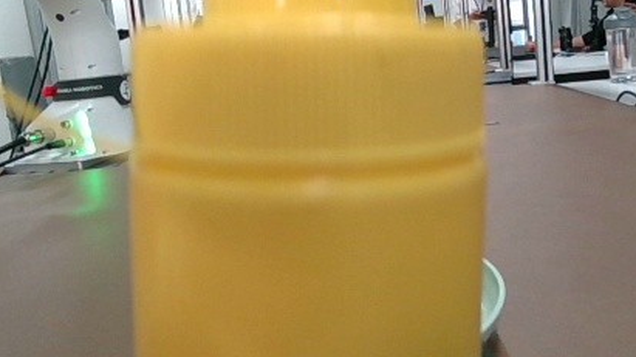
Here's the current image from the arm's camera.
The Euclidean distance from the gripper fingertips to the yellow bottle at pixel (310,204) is 9.8 cm.
